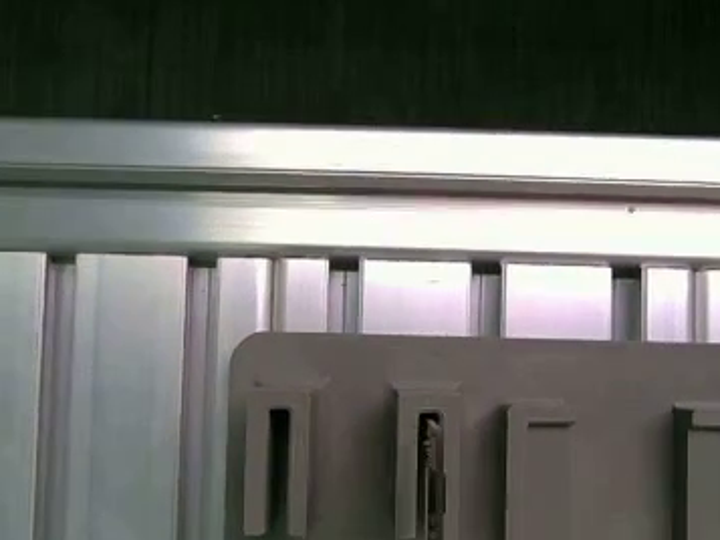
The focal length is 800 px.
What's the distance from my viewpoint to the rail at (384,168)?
The rail at (384,168) has a depth from the camera of 0.225m.
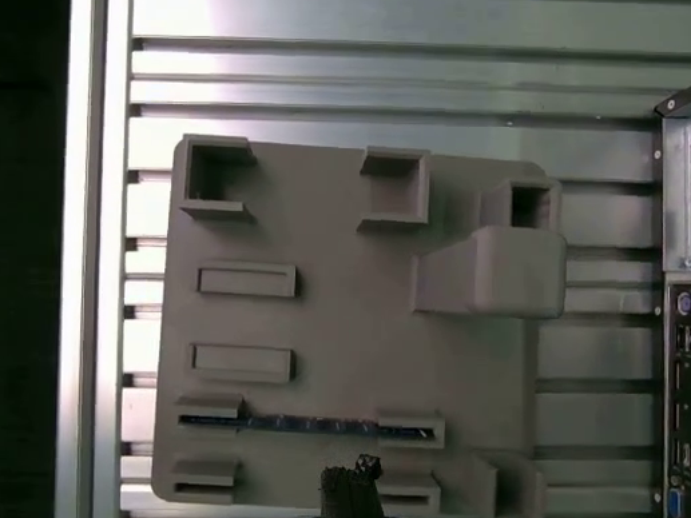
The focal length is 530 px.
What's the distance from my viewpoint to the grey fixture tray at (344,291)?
The grey fixture tray at (344,291) has a depth from the camera of 0.303m.
